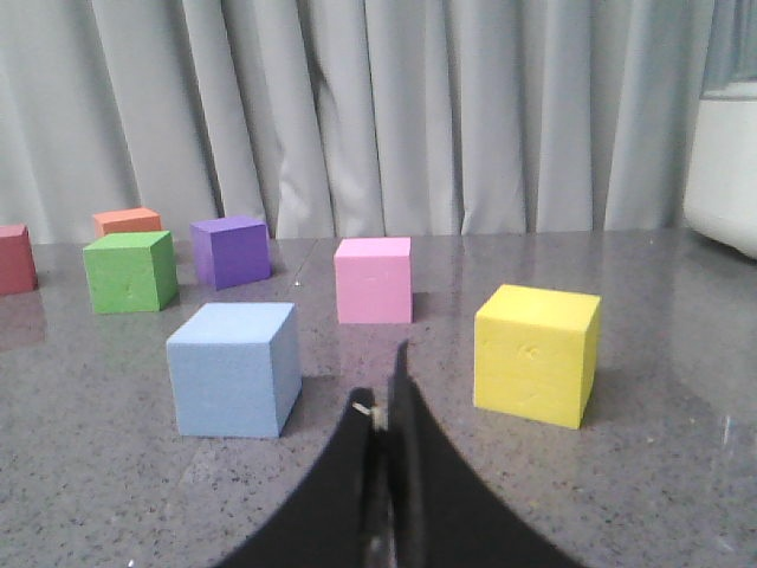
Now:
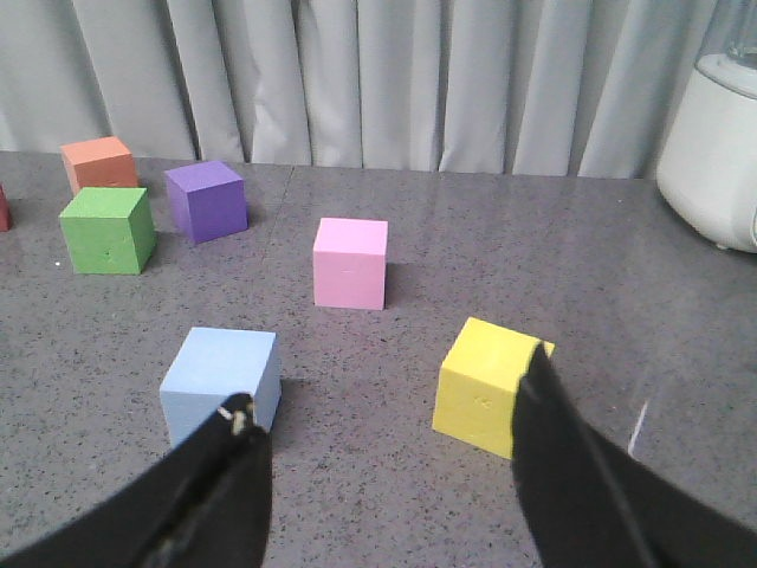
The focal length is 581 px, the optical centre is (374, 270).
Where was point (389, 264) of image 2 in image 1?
[416, 293]
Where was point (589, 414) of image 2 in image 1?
[656, 388]
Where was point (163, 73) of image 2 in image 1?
[194, 157]
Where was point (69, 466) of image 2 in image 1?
[61, 451]
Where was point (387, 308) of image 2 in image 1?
[416, 322]
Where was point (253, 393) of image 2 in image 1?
[268, 344]
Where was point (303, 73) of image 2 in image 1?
[323, 149]
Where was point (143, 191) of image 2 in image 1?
[167, 234]
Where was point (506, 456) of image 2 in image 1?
[564, 424]
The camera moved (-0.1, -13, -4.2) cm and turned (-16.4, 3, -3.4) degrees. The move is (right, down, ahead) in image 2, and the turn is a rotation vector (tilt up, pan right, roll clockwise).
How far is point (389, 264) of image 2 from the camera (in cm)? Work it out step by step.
Same point in image 1: (416, 293)
Lens distortion: small
With the camera's turn undone = (416, 293) rotated by (16.4, -3, 3.4) degrees = (390, 126)
Parallax in y = 126 − 264 = -138 px
Pixels from centre = 126 − 270 = -144 px
Depth = (focal length × move down − pixels from centre × move ahead) / parallax = (581 × (-13) − (-144) × (-4.2)) / (-138) = (-7553 − 604.8) / (-138) = -8157.8 / (-138) = 59.1 cm
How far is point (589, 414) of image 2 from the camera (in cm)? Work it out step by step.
Same point in image 1: (656, 388)
Lens distortion: small
With the camera's turn undone = (656, 388) rotated by (16.4, -3, 3.4) degrees = (612, 234)
Parallax in y = 234 − 414 = -180 px
Pixels from centre = 234 − 270 = -36 px
Depth = (focal length × move down − pixels from centre × move ahead) / parallax = (581 × (-13) − (-36) × (-4.2)) / (-180) = (-7553 − 151.2) / (-180) = -7704.2 / (-180) = 42.8 cm
